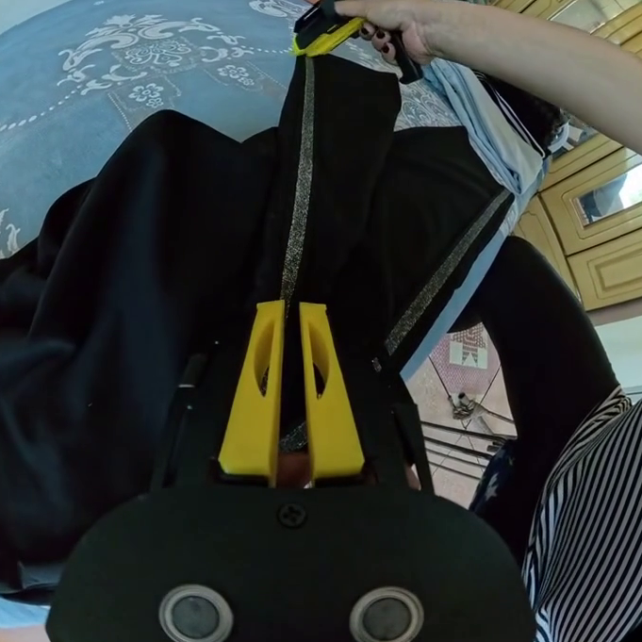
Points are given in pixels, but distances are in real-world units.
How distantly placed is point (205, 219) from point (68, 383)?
19.4cm

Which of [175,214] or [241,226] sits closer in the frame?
[175,214]

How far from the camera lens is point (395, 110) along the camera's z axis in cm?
42.7

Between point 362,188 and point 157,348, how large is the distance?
0.303 meters

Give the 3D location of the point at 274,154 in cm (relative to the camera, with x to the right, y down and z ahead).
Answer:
(-5.0, -19.6, 27.2)

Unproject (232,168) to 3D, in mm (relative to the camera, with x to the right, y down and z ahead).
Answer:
(-86, -154, 230)

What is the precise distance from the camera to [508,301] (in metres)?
0.528

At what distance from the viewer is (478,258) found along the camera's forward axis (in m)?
0.464

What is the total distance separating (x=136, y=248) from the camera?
0.172m

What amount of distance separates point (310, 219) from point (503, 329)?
53.9 centimetres

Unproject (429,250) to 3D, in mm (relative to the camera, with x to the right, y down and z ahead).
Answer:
(162, -103, 369)

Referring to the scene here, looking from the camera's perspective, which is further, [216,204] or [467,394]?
[467,394]

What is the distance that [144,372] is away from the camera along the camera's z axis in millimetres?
189

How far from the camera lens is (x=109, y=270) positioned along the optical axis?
16.9 centimetres

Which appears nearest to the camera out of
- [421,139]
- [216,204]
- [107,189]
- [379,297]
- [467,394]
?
[107,189]

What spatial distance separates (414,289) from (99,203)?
350 millimetres

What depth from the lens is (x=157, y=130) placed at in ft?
0.534

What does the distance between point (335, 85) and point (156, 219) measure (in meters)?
0.430

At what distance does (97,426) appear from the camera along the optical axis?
0.164 meters

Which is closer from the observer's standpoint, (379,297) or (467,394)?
(379,297)

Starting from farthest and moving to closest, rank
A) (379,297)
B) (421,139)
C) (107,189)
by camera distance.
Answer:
(421,139) > (379,297) > (107,189)

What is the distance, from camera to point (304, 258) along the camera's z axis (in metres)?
0.263

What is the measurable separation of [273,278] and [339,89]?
0.405m
